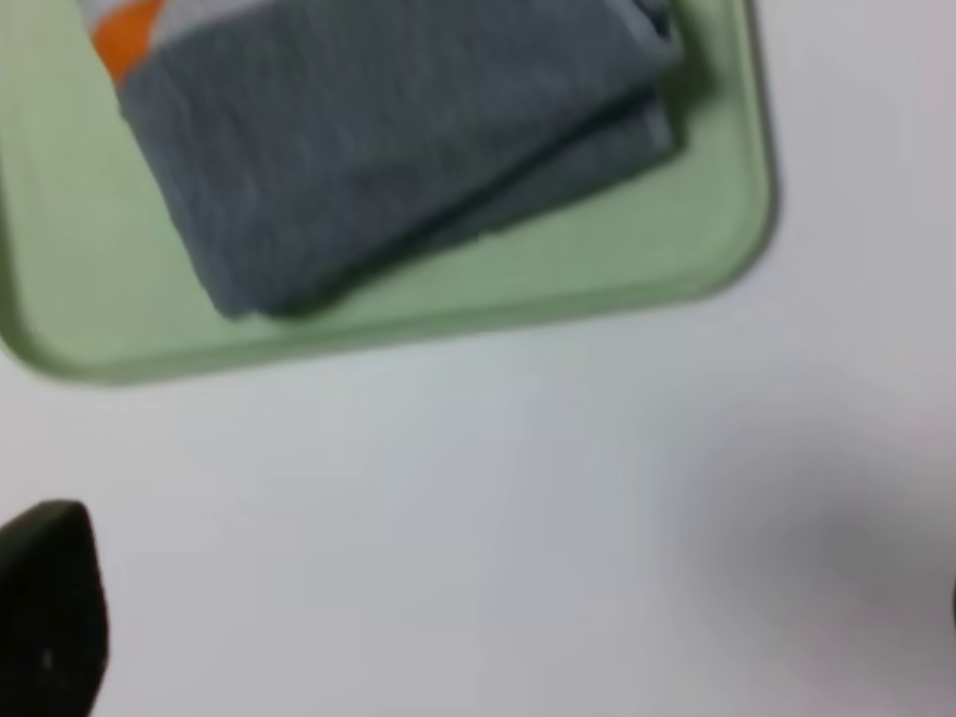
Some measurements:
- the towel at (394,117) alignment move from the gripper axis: 0.030 meters left, 0.007 meters up.
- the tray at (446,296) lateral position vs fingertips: 0.016 meters left.
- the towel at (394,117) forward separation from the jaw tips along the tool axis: 0.208 meters.
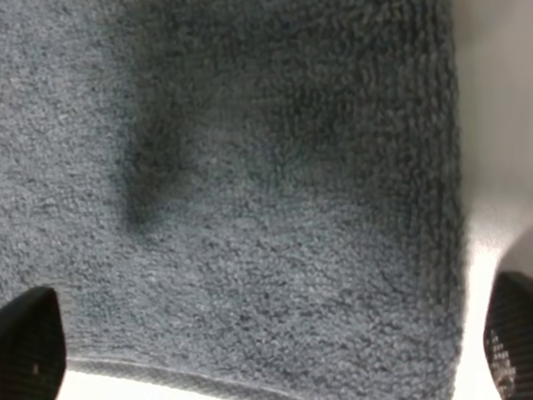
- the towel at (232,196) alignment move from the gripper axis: 0.009 meters left, 0.022 meters up.
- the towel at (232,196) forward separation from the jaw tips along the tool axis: 0.021 meters.
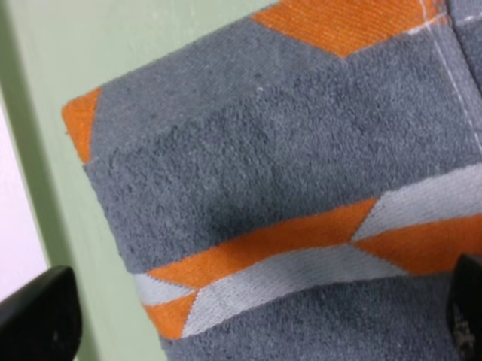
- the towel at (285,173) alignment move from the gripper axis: 0.011 meters right, 0.015 meters up.
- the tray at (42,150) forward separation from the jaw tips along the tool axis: 0.118 meters.
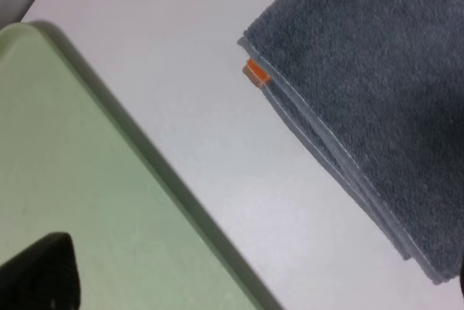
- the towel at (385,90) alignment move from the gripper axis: 0.072 meters right, 0.003 meters up.
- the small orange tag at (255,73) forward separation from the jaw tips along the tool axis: 0.186 meters.
